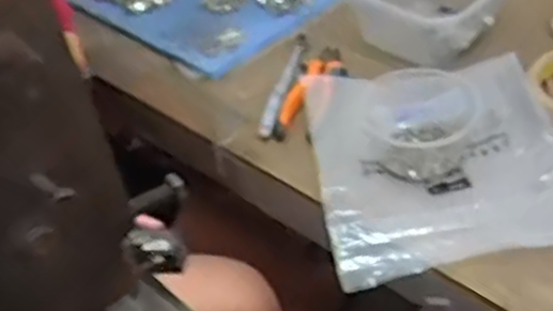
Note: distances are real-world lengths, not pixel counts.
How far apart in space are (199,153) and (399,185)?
0.730 ft

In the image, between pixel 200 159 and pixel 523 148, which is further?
pixel 200 159

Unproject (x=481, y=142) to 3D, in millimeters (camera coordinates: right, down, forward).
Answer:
(201, -13, 754)

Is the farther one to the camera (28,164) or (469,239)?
(469,239)

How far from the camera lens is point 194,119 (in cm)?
83.8

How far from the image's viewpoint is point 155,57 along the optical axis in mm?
943

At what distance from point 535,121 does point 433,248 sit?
0.192m

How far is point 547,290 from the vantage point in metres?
0.612

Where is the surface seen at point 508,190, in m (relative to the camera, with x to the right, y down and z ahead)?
(0.211, 0.031, 0.693)

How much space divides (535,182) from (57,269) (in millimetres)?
451

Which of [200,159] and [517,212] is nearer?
[517,212]

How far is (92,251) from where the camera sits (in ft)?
1.392

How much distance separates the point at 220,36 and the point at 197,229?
14.45 inches

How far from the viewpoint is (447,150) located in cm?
73.9

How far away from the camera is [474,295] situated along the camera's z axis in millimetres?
628

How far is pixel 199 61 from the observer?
911 millimetres

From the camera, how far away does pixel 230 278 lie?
0.856 meters

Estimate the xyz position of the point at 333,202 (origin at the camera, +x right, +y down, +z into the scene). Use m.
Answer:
(0.053, 0.043, 0.719)

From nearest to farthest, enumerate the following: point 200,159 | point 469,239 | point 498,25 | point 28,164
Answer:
point 28,164, point 469,239, point 200,159, point 498,25

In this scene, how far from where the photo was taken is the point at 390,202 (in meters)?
0.712

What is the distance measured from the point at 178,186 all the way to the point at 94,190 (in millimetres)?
117

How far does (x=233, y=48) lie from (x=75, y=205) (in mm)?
534

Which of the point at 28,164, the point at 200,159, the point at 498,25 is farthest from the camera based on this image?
the point at 498,25
